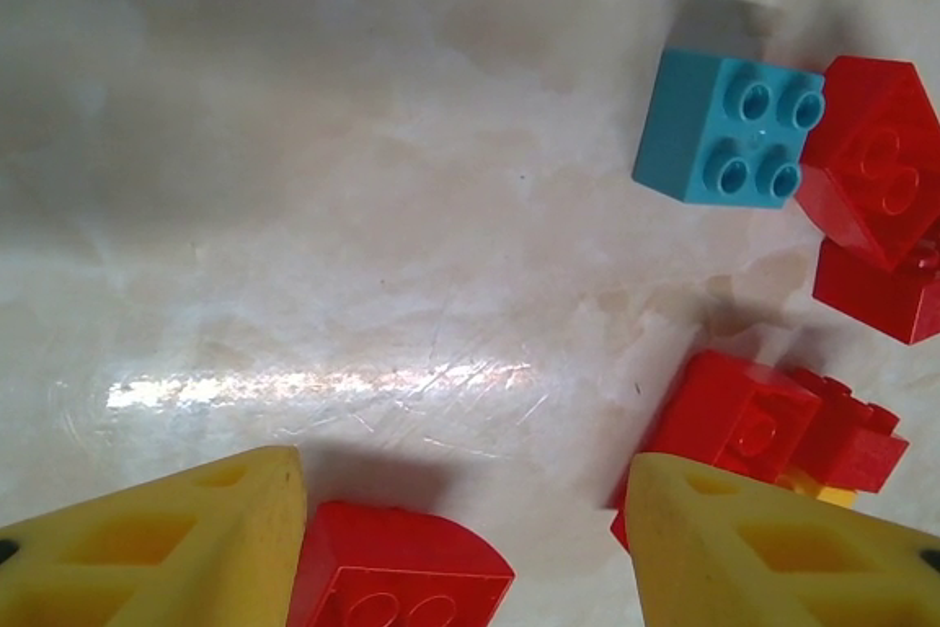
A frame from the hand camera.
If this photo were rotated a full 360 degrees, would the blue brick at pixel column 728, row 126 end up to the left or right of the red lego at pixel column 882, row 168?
left
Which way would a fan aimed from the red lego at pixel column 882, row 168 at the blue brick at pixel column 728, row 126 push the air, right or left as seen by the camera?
left
